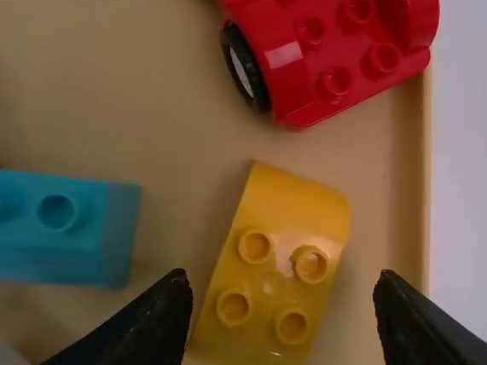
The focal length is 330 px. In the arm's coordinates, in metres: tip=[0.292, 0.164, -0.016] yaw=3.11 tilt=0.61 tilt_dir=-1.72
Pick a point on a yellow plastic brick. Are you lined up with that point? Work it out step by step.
Yellow plastic brick: at (273, 280)
Going straight down, the gripper lands at: (281, 288)
Gap right in the image ≈ -0.003 m
Gap up in the image ≈ 0.003 m
Image right, in the arm's axes = (cos(yaw), sin(yaw)) = (cos(3.11), sin(3.11)) = (-1.000, 0.032)
Image up, in the arm's axes = (-sin(yaw), cos(yaw)) = (-0.032, -1.000)
Move = gap right × image right + gap up × image up = -0.003 × (-1.000, 0.032) + 0.003 × (-0.032, -1.000) = (0.003, -0.003) m
New position = tip + move = (0.292, 0.164) + (0.003, -0.003) = (0.295, 0.161) m
Distance to move = √(0.003² + (-0.003)²) = 0.004 m
Lined up (within 0.02 m)? 0.004 < 0.02, so yes
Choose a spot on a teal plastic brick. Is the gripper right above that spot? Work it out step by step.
Teal plastic brick: at (72, 228)
Going straight down, the gripper lands at: (281, 288)
Gap right in the image ≈ -0.051 m
Gap up in the image ≈ 0.017 m
Image right, in the arm's axes = (cos(yaw), sin(yaw)) = (cos(3.11), sin(3.11)) = (-1.000, 0.032)
Image up, in the arm's axes = (-sin(yaw), cos(yaw)) = (-0.032, -1.000)
Move = gap right × image right + gap up × image up = -0.051 × (-1.000, 0.032) + 0.017 × (-0.032, -1.000) = (0.050, -0.019) m
New position = tip + move = (0.292, 0.164) + (0.050, -0.019) = (0.342, 0.145) m
Distance to move = √(0.050² + (-0.019)²) = 0.053 m
Lined up (within 0.02 m)? 0.053 ≥ 0.02, so no
